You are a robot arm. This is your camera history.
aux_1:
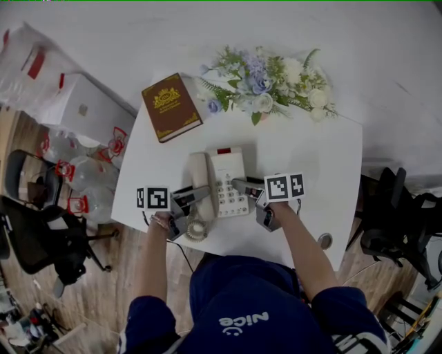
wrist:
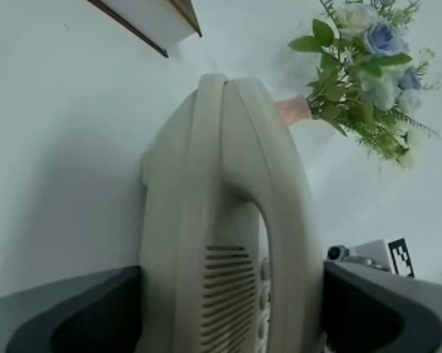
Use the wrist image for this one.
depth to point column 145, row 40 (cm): 19
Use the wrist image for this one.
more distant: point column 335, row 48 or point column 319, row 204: point column 319, row 204
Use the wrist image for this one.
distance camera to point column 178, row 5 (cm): 16
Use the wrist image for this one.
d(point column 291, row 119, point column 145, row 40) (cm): 24
